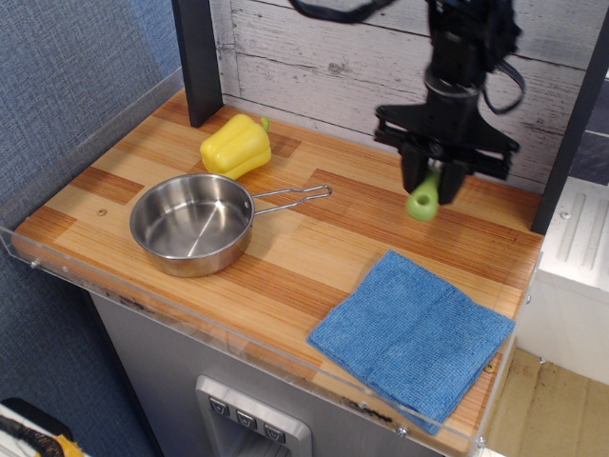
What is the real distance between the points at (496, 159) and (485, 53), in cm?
9.6
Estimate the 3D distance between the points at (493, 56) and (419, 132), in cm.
7.9
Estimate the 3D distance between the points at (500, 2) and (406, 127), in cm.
11.8
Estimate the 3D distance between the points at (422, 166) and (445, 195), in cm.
3.0
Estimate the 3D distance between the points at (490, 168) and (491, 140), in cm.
2.2
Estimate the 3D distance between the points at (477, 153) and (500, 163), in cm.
1.8
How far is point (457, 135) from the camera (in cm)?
39.5
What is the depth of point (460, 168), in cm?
41.1
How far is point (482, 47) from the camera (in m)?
0.346
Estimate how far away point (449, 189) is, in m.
0.433
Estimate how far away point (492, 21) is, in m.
0.317
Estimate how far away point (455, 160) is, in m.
0.413
